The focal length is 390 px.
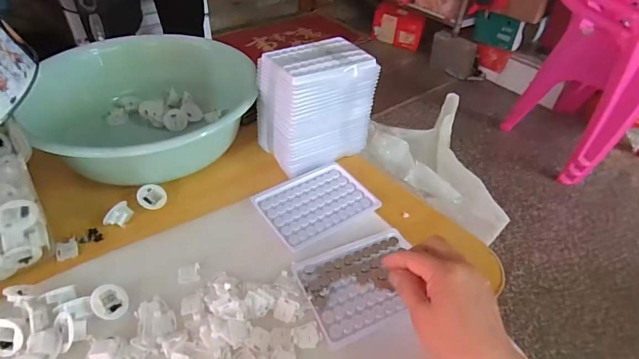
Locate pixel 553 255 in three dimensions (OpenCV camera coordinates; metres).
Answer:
(0.826, 0.268, 1.367)

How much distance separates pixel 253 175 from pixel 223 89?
158 millimetres

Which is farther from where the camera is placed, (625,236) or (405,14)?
(405,14)

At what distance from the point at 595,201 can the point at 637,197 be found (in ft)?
0.812

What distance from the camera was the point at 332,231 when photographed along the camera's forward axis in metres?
0.442

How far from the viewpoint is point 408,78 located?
8.355 feet

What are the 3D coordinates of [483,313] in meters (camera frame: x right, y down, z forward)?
(0.122, 0.100, 0.289)

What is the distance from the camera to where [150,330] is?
0.347 m

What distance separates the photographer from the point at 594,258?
4.526ft

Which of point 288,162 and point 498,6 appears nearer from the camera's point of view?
point 288,162

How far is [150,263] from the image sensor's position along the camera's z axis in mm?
400

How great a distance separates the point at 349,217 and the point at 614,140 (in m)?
1.610

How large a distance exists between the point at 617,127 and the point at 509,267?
2.434 ft

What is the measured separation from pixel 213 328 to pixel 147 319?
0.068 m

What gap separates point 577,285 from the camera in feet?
4.238

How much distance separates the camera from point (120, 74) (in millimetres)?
572

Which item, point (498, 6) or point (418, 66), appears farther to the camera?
point (418, 66)

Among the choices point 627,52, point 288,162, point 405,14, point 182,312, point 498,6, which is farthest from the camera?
point 405,14

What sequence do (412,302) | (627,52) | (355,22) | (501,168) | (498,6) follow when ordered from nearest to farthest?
1. (412,302)
2. (627,52)
3. (501,168)
4. (498,6)
5. (355,22)

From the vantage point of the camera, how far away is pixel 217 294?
36.8 centimetres

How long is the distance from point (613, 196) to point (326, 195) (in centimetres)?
171.3

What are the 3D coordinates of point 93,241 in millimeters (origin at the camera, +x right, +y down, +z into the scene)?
(-253, 70, 434)

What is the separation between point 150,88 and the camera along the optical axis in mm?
607
